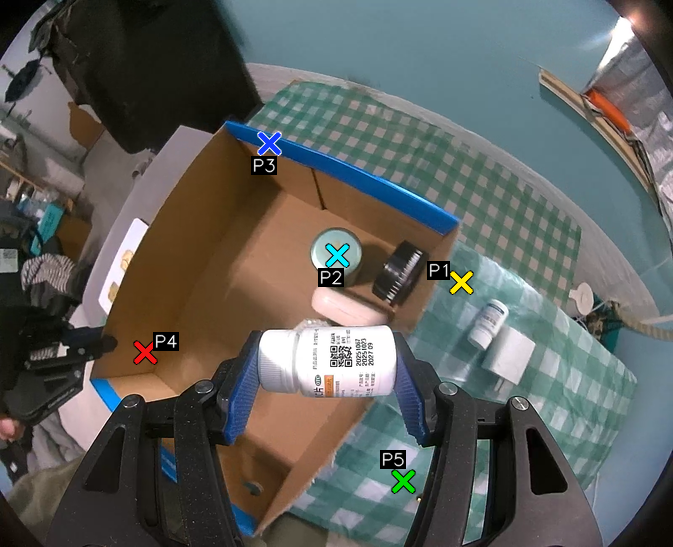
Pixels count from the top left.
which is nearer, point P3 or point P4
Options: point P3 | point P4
point P3

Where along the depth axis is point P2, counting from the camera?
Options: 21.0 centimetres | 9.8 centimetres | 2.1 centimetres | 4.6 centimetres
21.0 centimetres

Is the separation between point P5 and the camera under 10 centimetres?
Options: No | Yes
No

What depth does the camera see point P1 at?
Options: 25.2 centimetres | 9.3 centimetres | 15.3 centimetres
25.2 centimetres

